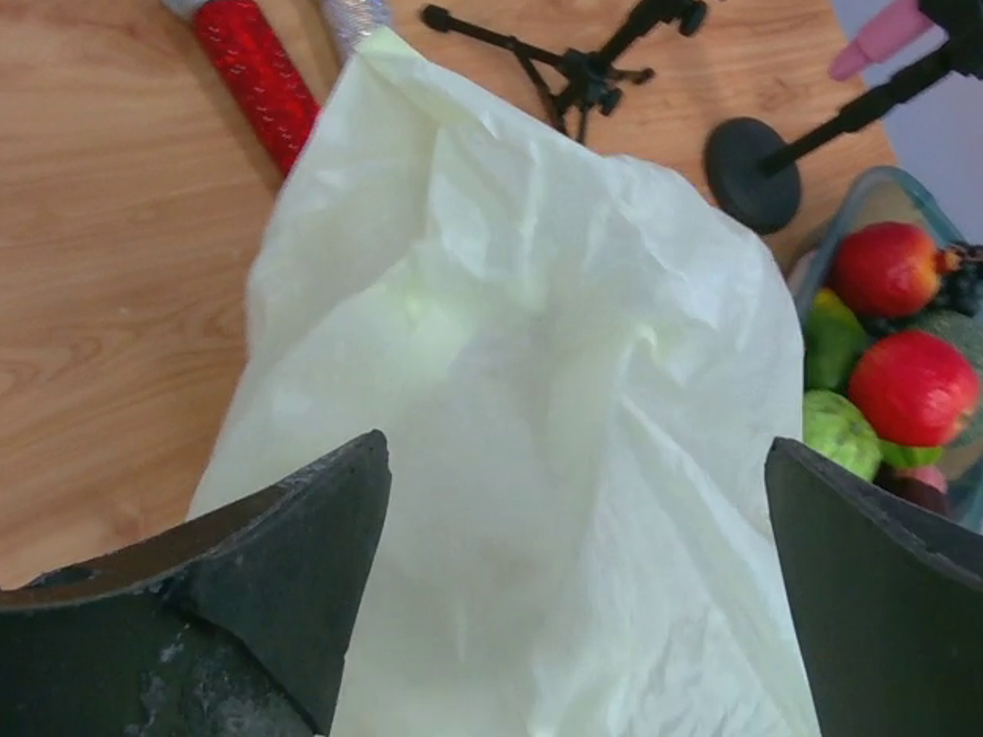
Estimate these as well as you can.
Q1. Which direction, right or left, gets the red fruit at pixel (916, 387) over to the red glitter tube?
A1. left

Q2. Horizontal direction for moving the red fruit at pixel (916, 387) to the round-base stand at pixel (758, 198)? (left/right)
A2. left

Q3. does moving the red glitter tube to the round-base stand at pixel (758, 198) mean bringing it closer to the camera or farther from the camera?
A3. farther

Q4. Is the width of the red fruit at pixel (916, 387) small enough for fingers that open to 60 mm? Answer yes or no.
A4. no

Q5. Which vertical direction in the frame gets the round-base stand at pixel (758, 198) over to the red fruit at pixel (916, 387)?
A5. down

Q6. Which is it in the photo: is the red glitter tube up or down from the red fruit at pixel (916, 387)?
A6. up

